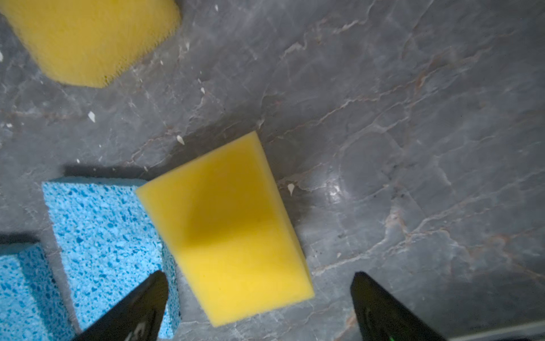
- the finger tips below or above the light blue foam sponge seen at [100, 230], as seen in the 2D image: below
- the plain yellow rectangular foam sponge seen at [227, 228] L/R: left
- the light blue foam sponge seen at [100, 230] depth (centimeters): 13.0
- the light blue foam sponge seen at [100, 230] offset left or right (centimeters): left: 11.2
